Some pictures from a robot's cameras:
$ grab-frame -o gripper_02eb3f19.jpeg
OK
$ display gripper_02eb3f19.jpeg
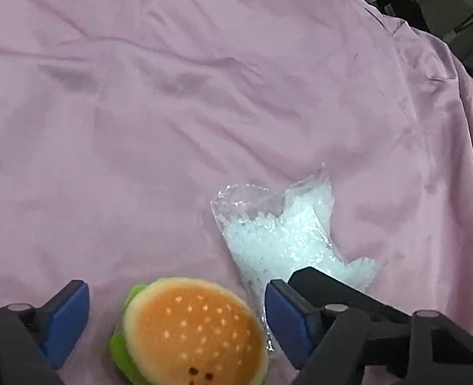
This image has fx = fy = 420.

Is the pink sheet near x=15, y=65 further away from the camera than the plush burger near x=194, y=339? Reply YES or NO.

YES

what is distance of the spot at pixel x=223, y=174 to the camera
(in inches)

~8.7 in

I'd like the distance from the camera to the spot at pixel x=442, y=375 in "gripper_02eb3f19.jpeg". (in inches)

~2.6 in

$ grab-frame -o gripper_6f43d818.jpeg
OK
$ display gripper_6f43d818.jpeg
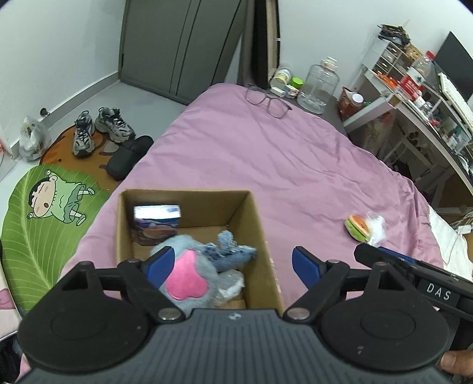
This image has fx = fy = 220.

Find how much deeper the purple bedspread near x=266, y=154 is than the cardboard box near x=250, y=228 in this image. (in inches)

~7.9 in

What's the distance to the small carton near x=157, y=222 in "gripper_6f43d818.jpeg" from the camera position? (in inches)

~9.2 in

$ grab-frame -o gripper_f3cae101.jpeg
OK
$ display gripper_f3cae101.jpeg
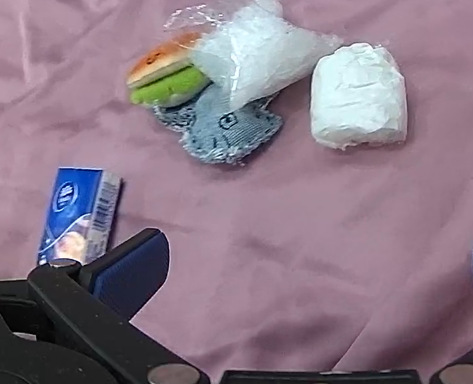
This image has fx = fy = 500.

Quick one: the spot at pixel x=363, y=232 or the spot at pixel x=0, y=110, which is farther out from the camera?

the spot at pixel x=0, y=110

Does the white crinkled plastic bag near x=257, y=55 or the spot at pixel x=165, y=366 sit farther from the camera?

the white crinkled plastic bag near x=257, y=55

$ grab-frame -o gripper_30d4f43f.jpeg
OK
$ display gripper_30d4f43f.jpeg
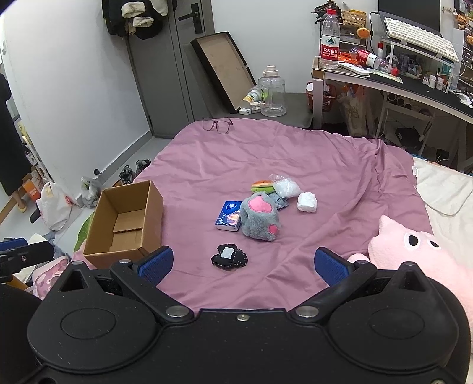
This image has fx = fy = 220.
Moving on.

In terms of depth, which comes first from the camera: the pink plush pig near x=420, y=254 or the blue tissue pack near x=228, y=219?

the pink plush pig

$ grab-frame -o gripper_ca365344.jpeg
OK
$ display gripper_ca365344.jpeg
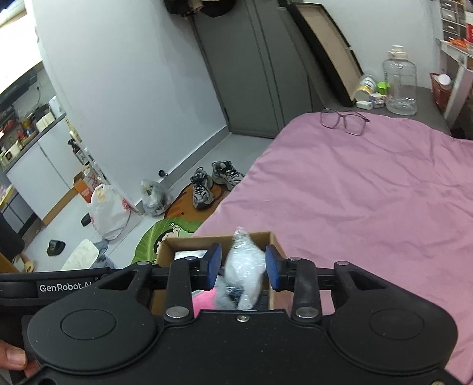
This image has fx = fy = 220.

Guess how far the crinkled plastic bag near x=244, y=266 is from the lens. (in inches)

~8.8 in

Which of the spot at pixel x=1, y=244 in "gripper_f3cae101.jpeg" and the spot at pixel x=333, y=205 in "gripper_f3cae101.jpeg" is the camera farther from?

the spot at pixel x=1, y=244 in "gripper_f3cae101.jpeg"

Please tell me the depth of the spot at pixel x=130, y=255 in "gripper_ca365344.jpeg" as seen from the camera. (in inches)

~41.7 in

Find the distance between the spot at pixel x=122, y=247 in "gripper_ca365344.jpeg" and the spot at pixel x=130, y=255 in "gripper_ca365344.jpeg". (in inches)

~4.2 in

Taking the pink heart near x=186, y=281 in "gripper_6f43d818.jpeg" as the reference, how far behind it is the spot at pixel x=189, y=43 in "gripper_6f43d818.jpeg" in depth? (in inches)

~31.5 in

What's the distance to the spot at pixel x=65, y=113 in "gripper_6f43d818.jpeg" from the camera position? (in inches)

~36.3 in

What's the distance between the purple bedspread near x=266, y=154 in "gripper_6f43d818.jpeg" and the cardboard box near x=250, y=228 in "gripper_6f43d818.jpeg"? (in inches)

~9.6 in

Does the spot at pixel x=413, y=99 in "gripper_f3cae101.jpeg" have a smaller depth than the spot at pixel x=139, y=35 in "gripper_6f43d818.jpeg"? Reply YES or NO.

YES

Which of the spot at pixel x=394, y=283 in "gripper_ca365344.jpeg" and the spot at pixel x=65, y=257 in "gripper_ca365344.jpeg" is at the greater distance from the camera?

the spot at pixel x=65, y=257 in "gripper_ca365344.jpeg"

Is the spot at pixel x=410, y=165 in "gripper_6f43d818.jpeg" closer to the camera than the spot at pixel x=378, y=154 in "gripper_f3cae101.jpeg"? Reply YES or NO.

NO

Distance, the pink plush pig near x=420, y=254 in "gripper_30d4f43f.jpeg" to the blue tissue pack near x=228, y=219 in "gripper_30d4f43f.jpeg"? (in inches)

~16.1 in

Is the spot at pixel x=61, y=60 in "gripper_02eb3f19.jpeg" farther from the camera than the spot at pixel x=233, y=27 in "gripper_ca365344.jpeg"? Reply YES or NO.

NO

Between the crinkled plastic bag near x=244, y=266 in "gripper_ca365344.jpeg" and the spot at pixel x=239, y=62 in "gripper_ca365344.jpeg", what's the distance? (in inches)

~52.2 in

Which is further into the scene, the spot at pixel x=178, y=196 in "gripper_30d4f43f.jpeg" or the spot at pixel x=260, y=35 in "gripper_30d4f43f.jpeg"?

the spot at pixel x=260, y=35 in "gripper_30d4f43f.jpeg"

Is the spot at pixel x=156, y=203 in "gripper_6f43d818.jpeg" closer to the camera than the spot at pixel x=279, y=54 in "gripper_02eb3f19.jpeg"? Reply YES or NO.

YES

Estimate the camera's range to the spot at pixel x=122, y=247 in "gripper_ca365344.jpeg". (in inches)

~44.1 in

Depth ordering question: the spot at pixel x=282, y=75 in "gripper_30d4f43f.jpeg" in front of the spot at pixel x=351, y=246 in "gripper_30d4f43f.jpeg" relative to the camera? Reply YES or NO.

NO

